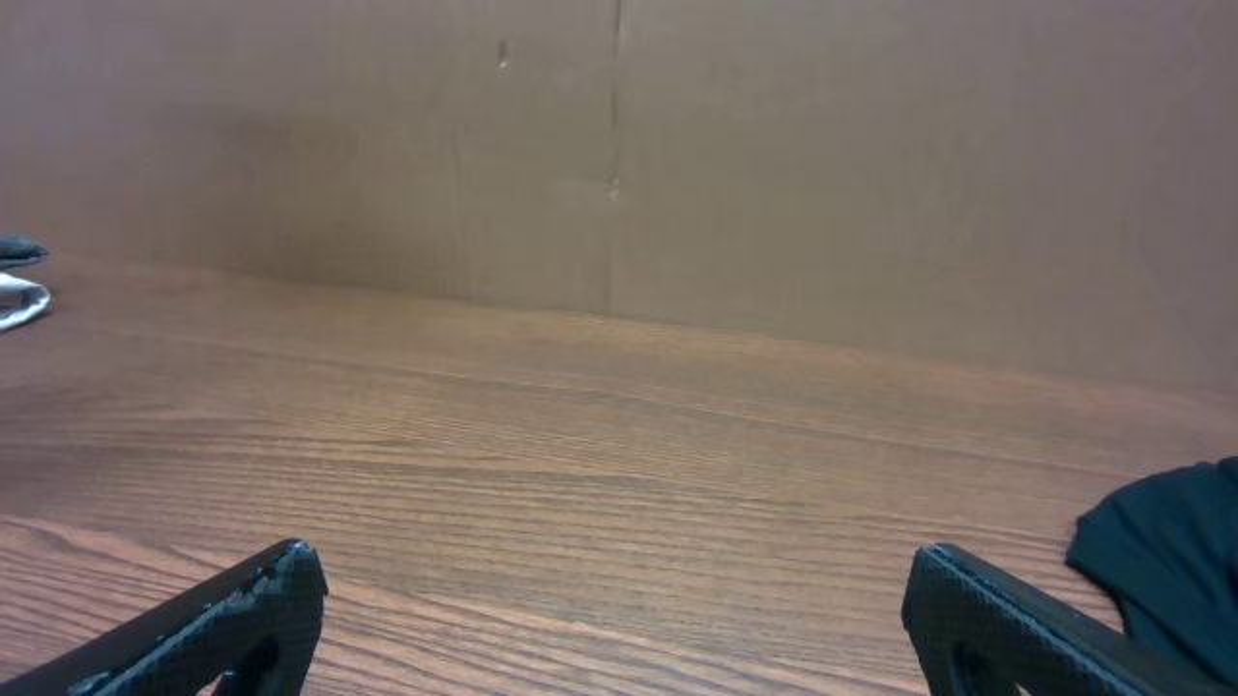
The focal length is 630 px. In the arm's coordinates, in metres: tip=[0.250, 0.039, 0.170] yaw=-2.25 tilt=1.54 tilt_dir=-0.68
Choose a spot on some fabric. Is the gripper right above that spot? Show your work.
Fabric: pixel (1153, 550)
Spot straight below the gripper: below the image
Offset right in the image ~ 0.323 m
Offset up in the image ~ 0.205 m
Image right, in the arm's axes = (cos(yaw), sin(yaw)) = (cos(-2.25), sin(-2.25)) = (-0.628, -0.778)
Image up, in the arm's axes = (-sin(yaw), cos(yaw)) = (0.778, -0.628)
Move = offset right * image right + offset up * image up = 0.323 * (-0.628, -0.778) + 0.205 * (0.778, -0.628) = (-0.043, -0.380) m
Goal = tip + move = (0.250, 0.039) + (-0.043, -0.380) = (0.207, -0.341) m
Length of the move = sqrt((-0.043)**2 + (-0.380)**2) = 0.382 m
Lined up (within 0.02 m)? 0.382 >= 0.02, so no
